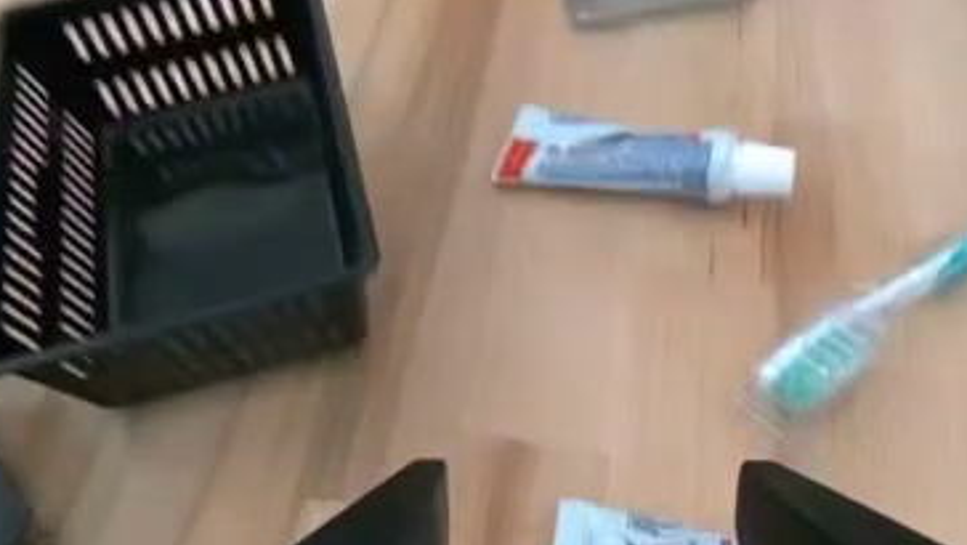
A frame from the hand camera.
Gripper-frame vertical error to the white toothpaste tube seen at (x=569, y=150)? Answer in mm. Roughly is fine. Up 20 millimeters.
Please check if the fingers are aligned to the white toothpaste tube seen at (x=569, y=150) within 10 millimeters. No.
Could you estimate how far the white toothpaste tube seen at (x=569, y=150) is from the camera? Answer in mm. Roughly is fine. 303 millimeters.
